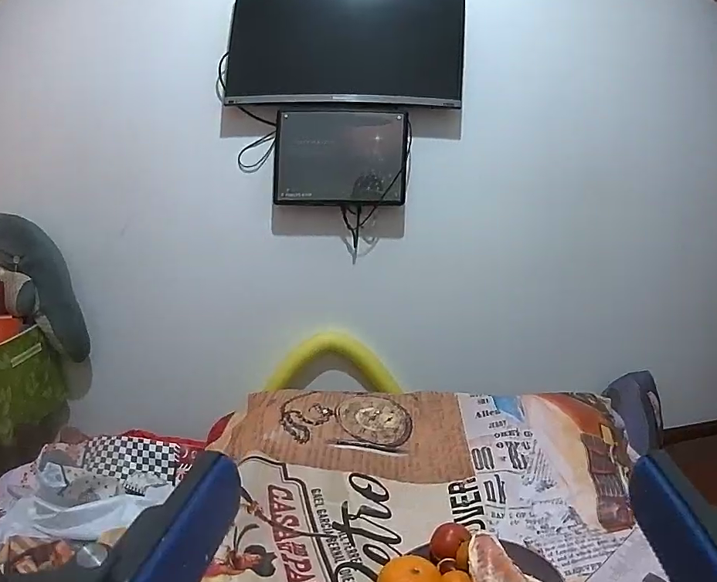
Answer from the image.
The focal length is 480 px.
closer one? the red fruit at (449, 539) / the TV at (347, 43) red fruit
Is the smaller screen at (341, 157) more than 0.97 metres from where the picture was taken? yep
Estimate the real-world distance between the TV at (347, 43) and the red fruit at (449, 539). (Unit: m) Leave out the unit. 1.34
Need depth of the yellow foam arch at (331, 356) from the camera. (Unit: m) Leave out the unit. 1.52
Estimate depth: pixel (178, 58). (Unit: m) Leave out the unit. 1.36
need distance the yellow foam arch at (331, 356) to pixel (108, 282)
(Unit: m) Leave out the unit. 0.81
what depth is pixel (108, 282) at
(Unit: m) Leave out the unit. 1.47
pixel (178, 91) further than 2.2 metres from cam nope
